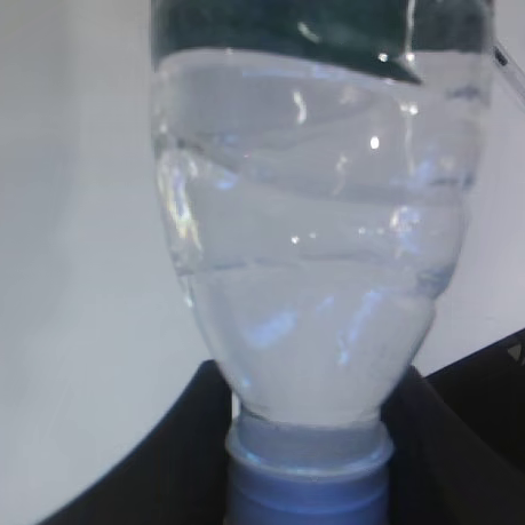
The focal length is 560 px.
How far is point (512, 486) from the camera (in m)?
0.075
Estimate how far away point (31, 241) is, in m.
0.352
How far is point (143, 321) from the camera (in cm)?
35.7
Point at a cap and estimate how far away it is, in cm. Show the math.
Location: (309, 486)
Opposite edges: (229, 504), (386, 511)
Size in pixels = √((386 − 229)² + (511 − 504)²) = 157 px
Real size ≈ 2.7 cm
Depth = focal length × real size / size in pixels = 560 × 2.7 / 157 = 9.6 cm
